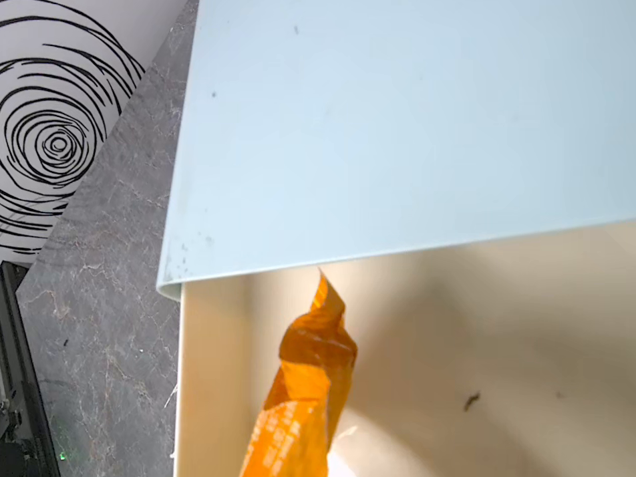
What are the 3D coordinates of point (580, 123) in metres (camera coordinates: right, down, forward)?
(0.043, -0.017, 0.086)

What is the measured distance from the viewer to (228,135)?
0.138 m

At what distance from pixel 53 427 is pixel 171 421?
18.2 cm

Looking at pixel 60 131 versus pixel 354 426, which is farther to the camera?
pixel 60 131

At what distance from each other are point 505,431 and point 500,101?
8.2cm

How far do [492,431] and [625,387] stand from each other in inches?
1.27

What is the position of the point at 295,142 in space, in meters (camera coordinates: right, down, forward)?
(-0.007, -0.023, 0.121)

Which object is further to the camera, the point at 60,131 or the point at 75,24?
the point at 60,131

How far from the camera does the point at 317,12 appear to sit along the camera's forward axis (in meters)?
0.132

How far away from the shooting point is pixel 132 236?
44.1 centimetres

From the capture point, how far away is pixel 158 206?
43.2 centimetres

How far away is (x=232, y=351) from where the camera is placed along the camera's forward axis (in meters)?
0.163

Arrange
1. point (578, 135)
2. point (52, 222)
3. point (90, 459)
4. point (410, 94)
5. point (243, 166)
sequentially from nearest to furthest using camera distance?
point (578, 135) < point (410, 94) < point (243, 166) < point (90, 459) < point (52, 222)

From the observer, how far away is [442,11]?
0.109 m

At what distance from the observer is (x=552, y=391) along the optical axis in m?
0.125

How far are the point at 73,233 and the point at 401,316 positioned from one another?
48.8 cm

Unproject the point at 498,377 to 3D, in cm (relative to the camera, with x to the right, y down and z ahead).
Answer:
(4.9, 3.7, 13.1)

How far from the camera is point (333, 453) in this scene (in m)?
0.149

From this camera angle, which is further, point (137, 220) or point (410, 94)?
point (137, 220)

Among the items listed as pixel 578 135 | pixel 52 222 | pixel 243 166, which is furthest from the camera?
pixel 52 222

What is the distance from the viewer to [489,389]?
5.18 inches

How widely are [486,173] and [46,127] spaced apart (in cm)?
61.4

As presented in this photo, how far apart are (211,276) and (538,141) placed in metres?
0.081
